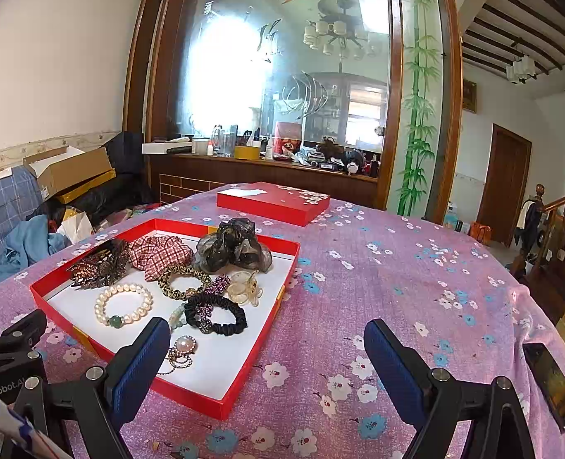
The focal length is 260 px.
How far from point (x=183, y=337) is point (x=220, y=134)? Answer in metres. 1.004 m
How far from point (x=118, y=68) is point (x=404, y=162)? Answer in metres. 1.887 m
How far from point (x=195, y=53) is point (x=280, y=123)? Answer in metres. 0.741 m
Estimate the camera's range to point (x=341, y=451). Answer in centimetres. 11.9 cm
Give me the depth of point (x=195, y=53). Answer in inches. 46.3 in
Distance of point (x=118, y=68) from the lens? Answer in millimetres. 1246 mm
